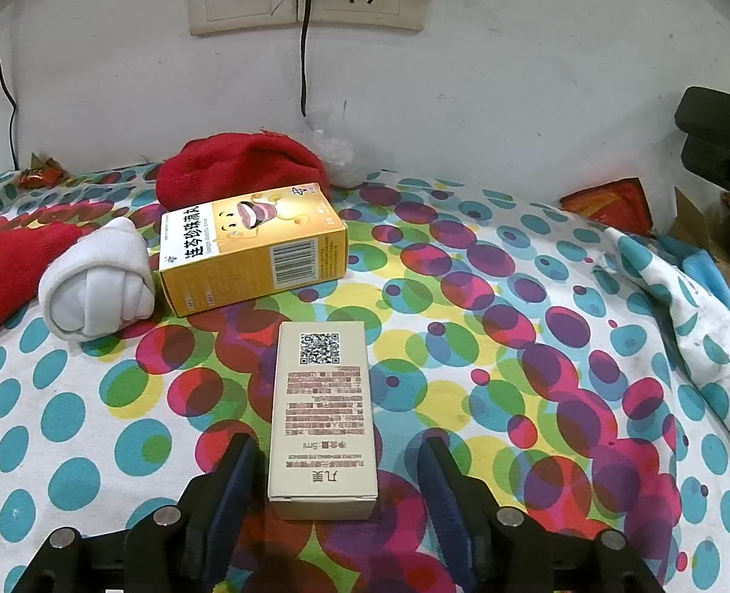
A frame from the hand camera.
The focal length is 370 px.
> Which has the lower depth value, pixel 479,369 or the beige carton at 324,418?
The beige carton at 324,418.
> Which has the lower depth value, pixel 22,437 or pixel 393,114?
Pixel 22,437.
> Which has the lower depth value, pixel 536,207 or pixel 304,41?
Pixel 304,41.
